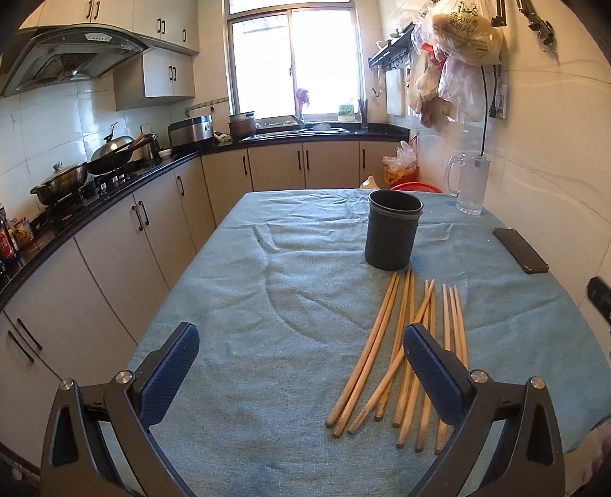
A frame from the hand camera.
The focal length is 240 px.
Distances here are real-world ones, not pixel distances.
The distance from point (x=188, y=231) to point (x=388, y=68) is 187 centimetres.
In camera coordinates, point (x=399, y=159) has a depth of 125 centimetres.
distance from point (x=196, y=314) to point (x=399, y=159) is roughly 132 centimetres
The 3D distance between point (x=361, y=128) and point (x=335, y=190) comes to 141 centimetres.
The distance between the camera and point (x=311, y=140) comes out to 143 centimetres.
